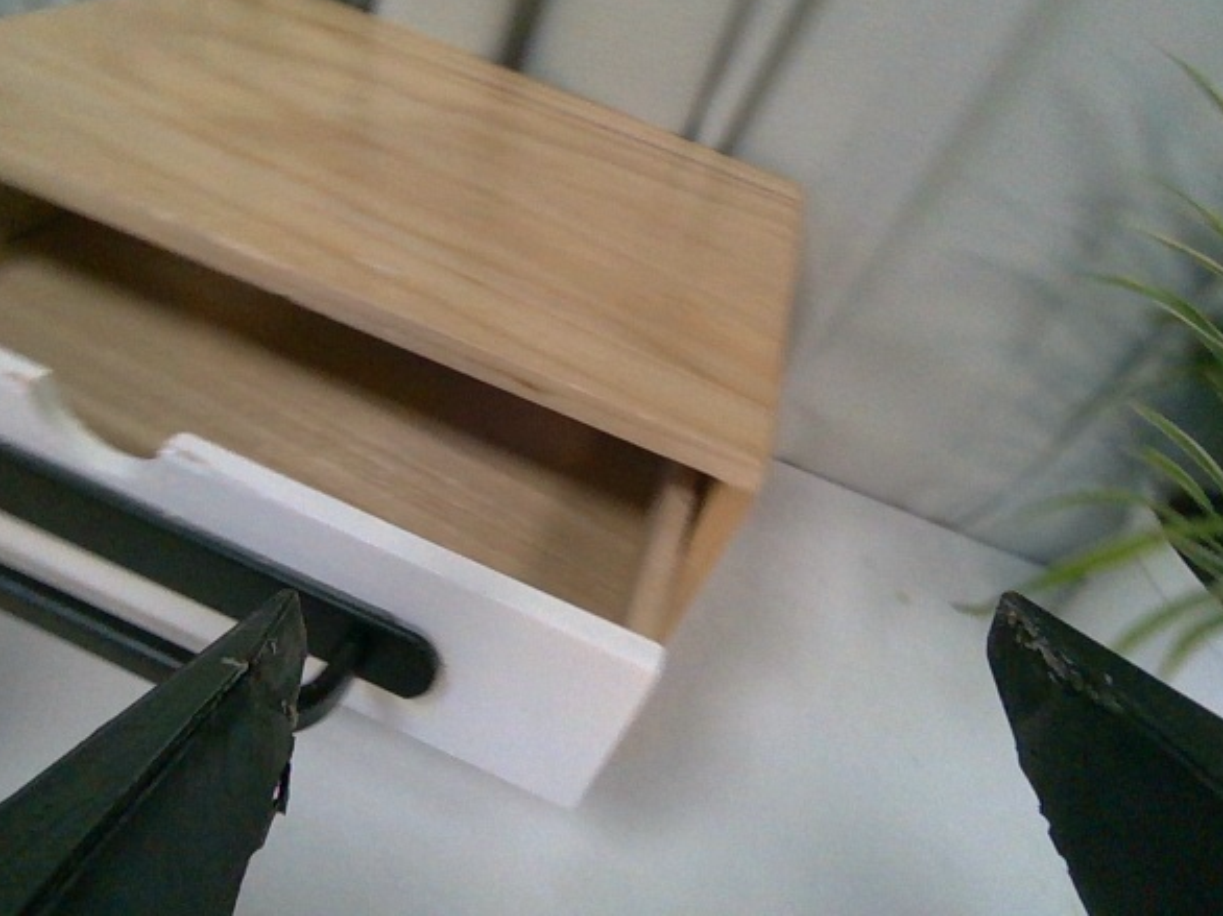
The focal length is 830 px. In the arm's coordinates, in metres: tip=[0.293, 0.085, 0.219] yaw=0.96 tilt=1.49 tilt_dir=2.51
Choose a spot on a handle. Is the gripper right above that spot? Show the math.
Handle: pixel (145, 562)
Going straight down, the gripper lands at: (496, 907)
Offset right in the picture ~ -0.101 m
Offset up in the picture ~ 0.102 m
Picture right, in the arm's axes = (cos(yaw), sin(yaw)) = (cos(0.96), sin(0.96)) = (0.574, 0.819)
Picture up, in the arm's axes = (-sin(yaw), cos(yaw)) = (-0.819, 0.574)
Move = offset right * picture right + offset up * picture up = -0.101 * (0.574, 0.819) + 0.102 * (-0.819, 0.574) = (-0.142, -0.024) m
Goal = tip + move = (0.293, 0.085) + (-0.142, -0.024) = (0.151, 0.061) m
Distance to move = sqrt((-0.142)**2 + (-0.024)**2) = 0.144 m
Lined up (within 0.02 m)? 0.144 >= 0.02, so no
